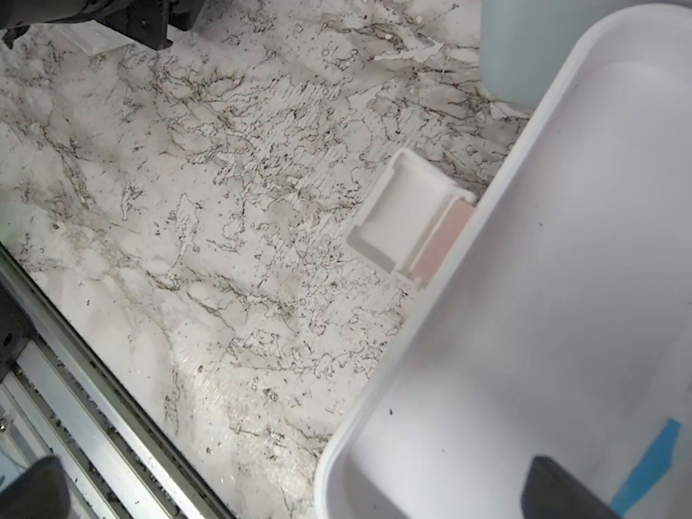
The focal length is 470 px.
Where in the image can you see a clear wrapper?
(657, 458)

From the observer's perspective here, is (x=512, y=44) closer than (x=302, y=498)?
Yes

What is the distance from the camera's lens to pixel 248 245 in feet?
1.13

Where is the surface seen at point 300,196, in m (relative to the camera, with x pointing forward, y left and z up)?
(0.343, 0.036, 0.044)

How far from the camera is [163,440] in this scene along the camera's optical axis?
34.4 centimetres

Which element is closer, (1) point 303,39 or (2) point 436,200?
(2) point 436,200

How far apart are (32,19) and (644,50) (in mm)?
270

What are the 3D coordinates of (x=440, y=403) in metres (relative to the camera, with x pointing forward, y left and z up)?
(0.197, -0.036, -0.052)

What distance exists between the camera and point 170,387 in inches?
13.40

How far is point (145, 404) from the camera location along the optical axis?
34.3cm

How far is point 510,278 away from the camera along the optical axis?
0.649 feet

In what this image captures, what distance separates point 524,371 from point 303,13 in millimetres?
307

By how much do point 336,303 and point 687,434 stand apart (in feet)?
0.65

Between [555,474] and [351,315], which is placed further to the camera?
[351,315]

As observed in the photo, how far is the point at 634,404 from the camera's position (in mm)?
182

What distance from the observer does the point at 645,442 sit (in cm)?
17.2

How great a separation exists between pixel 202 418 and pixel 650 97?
12.10 inches

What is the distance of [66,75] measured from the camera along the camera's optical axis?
42.1 centimetres
